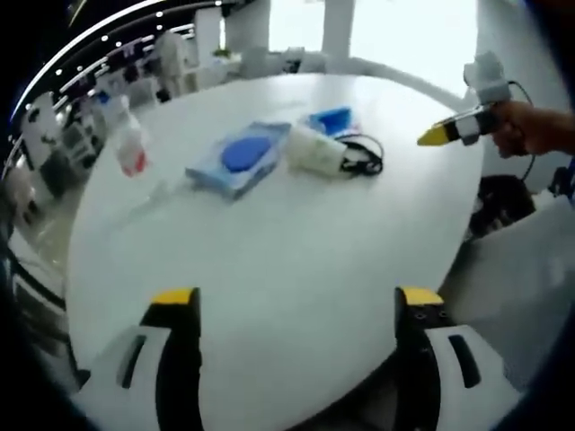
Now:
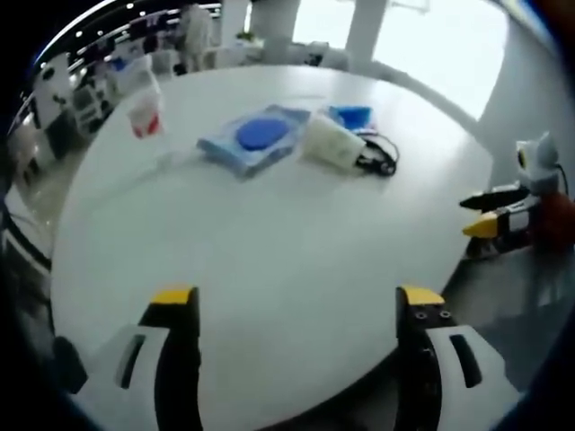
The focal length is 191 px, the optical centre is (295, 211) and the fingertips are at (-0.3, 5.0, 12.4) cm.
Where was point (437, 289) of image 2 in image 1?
[435, 285]
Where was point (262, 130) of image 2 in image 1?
[246, 150]
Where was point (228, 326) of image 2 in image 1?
[230, 337]
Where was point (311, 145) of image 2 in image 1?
[294, 157]
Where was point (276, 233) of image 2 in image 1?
[269, 249]
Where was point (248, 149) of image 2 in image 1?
[234, 171]
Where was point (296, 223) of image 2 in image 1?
[288, 236]
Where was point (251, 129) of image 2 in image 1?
[235, 151]
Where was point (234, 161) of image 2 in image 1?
[221, 186]
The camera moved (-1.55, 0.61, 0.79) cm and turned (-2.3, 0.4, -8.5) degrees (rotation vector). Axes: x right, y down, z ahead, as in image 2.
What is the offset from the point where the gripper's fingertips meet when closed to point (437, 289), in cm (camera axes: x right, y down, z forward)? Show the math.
Match in image 1: (435, 285)
Lens distortion: too large to triangulate
Depth by eye: about 17.8 cm
Right of the camera: about 18.1 cm
Down from the camera: about 10.0 cm
From the fingertips = (right, down, depth) - fingertips = (18.1, 10.0, 17.8) - (-0.3, 5.0, 12.4) = (18.4, 5.0, 5.4) cm
If I closed now, would that point be between the fingertips? no
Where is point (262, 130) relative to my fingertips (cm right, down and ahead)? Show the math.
Match in image 1: (246, 150)
Lens distortion: small
Corrected for the turn = (246, 150) rotated by (2.3, -0.4, 8.5) degrees = (254, 135)
Disparity in x = 254 - 262 = -8 px, too small to triangulate
Depth by eye: about 30.3 cm
Right of the camera: about -5.5 cm
Down from the camera: about -13.8 cm
From the fingertips = (right, down, depth) - fingertips = (-5.5, -13.8, 30.3) - (-0.3, 5.0, 12.4) = (-5.2, -18.8, 17.9) cm
If I closed now, would that point be between the fingertips? no
